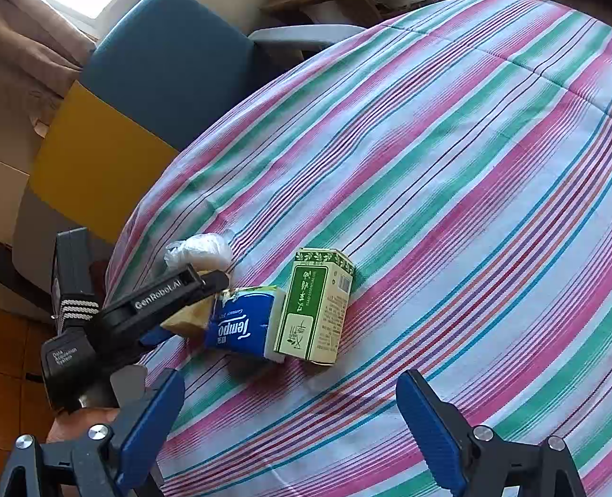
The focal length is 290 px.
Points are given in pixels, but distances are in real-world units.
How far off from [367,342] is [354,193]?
0.120 metres

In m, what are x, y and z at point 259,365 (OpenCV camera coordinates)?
(-0.037, 0.095, 0.221)

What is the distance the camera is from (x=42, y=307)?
0.877 metres

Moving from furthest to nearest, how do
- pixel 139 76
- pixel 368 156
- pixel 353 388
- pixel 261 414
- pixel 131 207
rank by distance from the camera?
pixel 131 207 > pixel 139 76 > pixel 368 156 > pixel 261 414 > pixel 353 388

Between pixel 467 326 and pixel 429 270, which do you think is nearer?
pixel 467 326

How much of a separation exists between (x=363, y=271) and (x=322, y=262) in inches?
1.35

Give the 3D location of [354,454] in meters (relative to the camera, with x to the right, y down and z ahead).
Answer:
(0.033, 0.128, 0.149)

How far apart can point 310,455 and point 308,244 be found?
164mm

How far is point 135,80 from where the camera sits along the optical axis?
61.4cm

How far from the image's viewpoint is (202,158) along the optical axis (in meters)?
0.345

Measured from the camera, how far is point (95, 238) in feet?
2.616

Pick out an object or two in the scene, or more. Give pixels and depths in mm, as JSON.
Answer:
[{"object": "blue tissue pack", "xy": [244, 324], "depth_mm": 209}, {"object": "green box", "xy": [315, 309], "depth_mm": 178}, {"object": "striped cloth", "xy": [481, 196], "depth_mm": 172}]

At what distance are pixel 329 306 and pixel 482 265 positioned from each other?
101 millimetres

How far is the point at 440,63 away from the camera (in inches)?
9.37

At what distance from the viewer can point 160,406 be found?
0.080 meters

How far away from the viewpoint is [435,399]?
0.268 feet

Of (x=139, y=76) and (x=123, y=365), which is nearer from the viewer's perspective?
(x=123, y=365)

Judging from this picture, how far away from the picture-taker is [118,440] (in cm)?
5.6
